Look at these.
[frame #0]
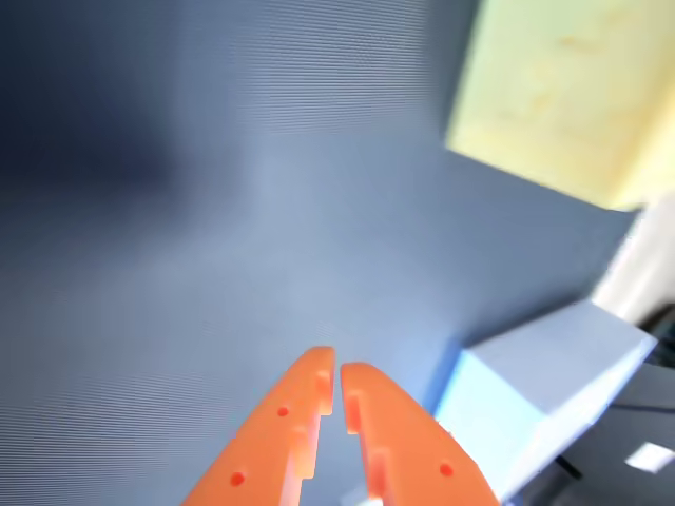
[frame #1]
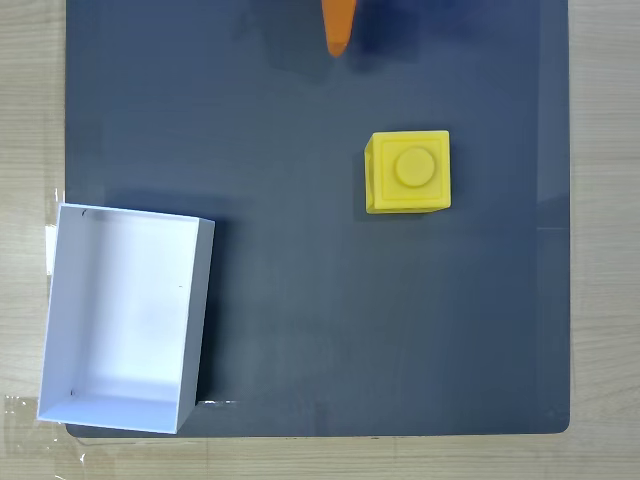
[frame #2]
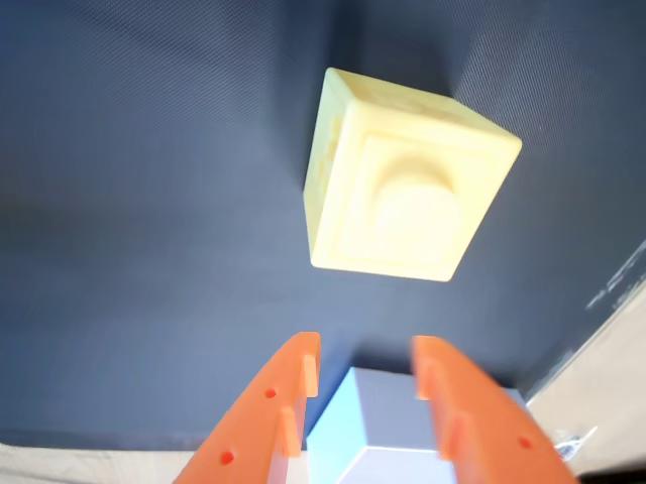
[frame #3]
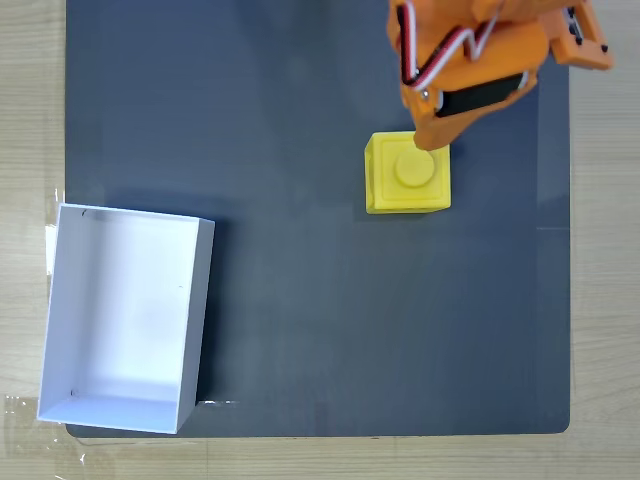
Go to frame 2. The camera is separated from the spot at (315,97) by 15.2 centimetres.
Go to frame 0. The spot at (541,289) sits 37.0 centimetres from the camera.
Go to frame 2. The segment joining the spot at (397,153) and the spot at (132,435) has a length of 31.0 centimetres.
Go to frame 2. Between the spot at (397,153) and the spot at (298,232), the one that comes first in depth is the spot at (397,153).
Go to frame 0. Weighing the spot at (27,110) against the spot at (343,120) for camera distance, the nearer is the spot at (27,110).
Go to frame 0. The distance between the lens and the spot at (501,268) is 30.0 centimetres.
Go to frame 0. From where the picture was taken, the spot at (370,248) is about 20.3 centimetres away.
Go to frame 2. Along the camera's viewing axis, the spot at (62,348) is 21.6 centimetres out.
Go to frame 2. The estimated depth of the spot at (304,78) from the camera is 14.7 centimetres.
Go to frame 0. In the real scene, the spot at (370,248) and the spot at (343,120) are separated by 7.4 centimetres, point to point.
